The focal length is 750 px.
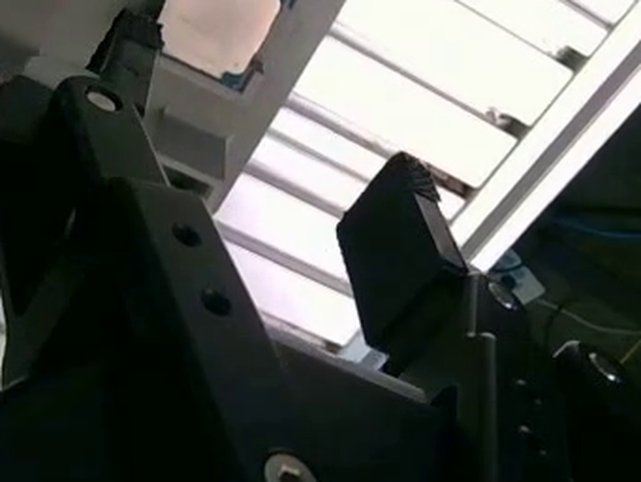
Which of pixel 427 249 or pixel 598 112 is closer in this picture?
pixel 427 249

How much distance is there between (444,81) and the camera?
0.346 metres

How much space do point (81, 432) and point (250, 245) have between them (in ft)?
1.046

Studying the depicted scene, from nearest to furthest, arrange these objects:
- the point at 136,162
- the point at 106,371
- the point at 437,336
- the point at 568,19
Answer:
the point at 106,371, the point at 136,162, the point at 437,336, the point at 568,19

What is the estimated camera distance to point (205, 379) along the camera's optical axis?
0.228 ft

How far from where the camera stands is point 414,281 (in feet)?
0.442

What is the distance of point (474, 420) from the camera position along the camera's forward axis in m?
0.094

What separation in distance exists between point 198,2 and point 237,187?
10.4 cm

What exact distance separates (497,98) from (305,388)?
0.291m

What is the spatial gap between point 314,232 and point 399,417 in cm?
29.6

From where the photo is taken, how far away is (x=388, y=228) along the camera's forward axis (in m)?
0.147

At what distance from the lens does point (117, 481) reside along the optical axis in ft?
0.224

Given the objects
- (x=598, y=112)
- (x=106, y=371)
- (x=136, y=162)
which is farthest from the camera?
(x=598, y=112)

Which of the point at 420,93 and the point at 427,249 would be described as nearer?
the point at 427,249

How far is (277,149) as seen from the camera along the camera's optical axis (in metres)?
0.357

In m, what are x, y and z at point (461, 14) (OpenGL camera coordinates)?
(0.061, 0.099, -0.328)

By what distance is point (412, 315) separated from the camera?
0.134 m

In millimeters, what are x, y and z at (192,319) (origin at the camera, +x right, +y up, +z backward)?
(-13, -8, -75)

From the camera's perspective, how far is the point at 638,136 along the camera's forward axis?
1.282 m

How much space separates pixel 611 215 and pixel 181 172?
118.1 cm

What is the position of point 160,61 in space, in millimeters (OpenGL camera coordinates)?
(-68, 76, -305)

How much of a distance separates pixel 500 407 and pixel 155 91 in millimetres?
264

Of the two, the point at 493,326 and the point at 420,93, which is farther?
the point at 420,93
